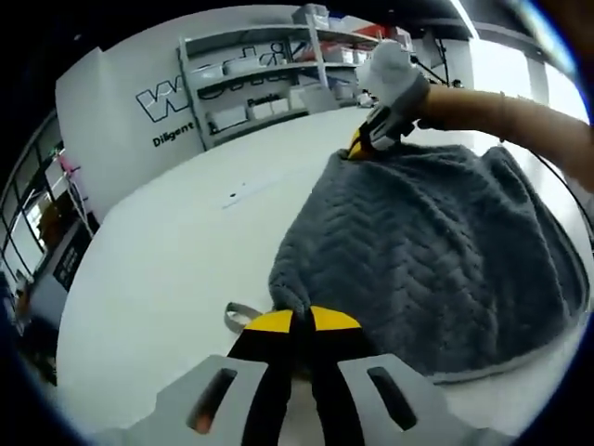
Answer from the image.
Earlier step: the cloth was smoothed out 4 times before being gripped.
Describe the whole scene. A dark grey textured towel is spread on a white table, with a yellow-tipped gripper at its near edge and another gripper at its far corner. A bare arm reaches in from the right. Behind the table are a white wall with dark lettering and metal shelves holding boxes and other items.
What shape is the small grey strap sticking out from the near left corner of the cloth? It is a loop.
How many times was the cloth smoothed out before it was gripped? It was smoothed out 4 times.
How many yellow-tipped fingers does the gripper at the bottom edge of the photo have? Two fingers.
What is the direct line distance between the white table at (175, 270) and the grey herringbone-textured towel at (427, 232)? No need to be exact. Around 245 millimeters.
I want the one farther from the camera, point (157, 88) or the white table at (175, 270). Point (157, 88).
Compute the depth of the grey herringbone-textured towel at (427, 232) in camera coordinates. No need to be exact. Around 129 millimeters.
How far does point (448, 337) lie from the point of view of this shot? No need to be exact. Around 68 millimeters.
